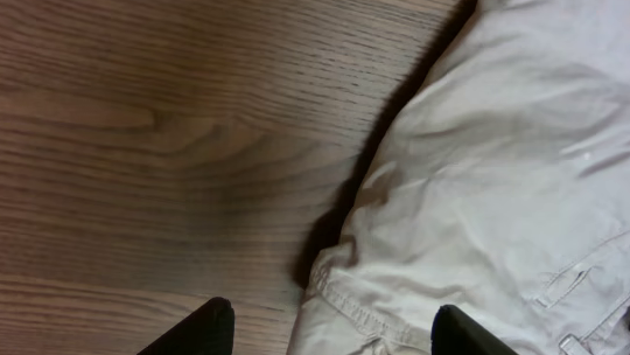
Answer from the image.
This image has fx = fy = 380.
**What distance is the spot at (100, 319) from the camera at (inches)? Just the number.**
10.6

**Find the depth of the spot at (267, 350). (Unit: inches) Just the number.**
11.2

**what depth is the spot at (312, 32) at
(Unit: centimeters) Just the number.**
23.1

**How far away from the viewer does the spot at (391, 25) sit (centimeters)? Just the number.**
23.2

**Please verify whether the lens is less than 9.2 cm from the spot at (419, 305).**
No.

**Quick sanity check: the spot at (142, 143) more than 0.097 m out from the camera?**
Yes.

